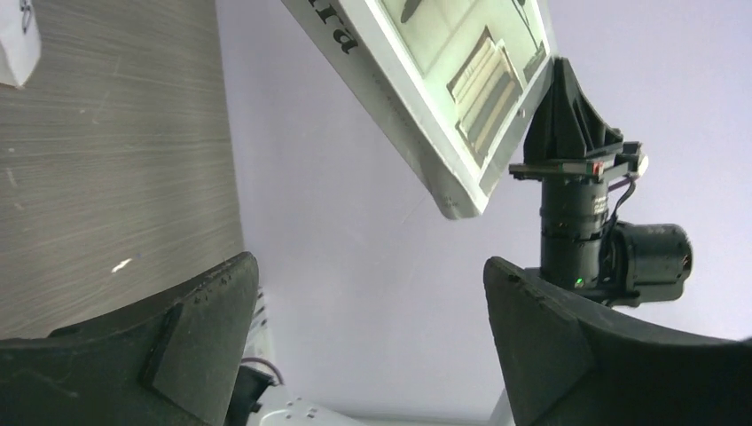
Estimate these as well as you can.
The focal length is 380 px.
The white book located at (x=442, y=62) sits 0.132 m from the gripper's fingertips.
